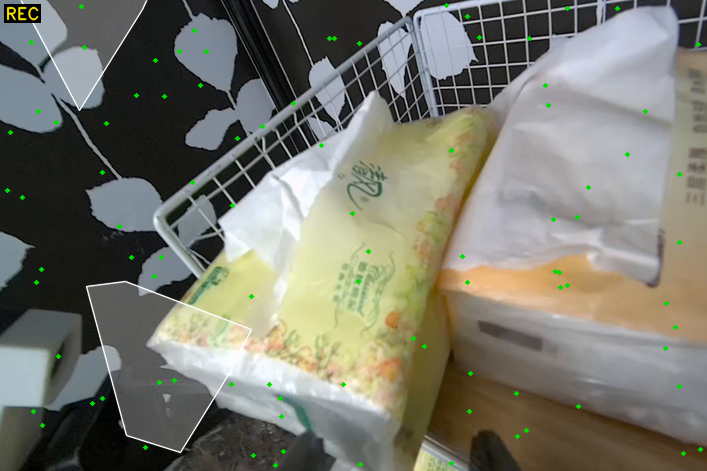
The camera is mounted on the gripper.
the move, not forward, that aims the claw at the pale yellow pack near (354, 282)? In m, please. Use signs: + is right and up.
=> [-0.011, +0.032]
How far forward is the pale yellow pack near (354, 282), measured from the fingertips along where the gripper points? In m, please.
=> 0.022
